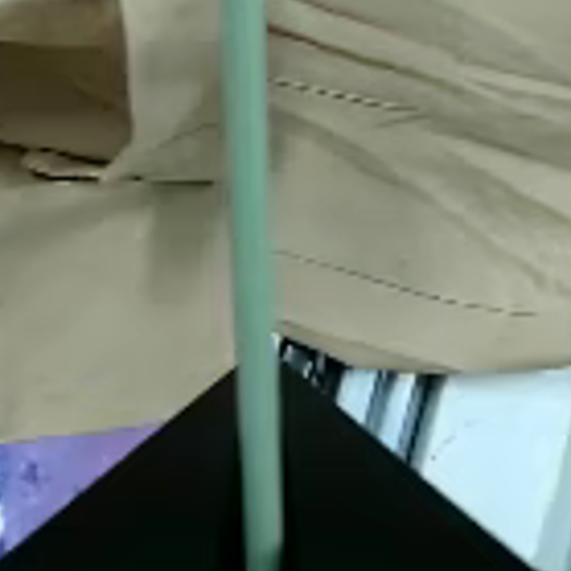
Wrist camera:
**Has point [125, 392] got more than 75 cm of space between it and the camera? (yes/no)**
no

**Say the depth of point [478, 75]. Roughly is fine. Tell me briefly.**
45 cm.

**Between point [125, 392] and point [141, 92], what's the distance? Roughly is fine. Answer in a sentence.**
It's about 14 cm.

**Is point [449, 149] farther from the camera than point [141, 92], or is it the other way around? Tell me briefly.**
Point [449, 149], by depth.

